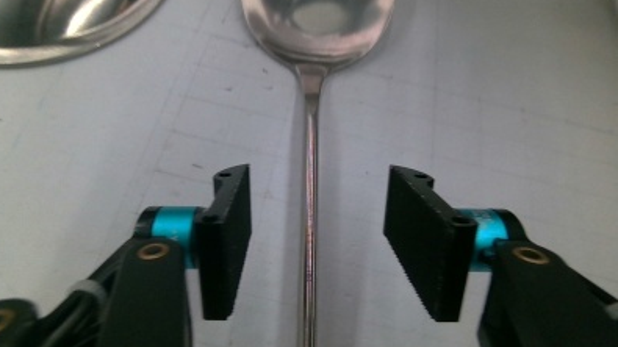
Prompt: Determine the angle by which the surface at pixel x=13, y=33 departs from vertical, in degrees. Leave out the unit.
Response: 84

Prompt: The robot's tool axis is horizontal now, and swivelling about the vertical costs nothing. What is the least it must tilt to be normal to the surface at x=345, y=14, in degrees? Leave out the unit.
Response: 77

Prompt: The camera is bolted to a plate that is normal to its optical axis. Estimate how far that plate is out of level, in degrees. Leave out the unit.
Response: 25

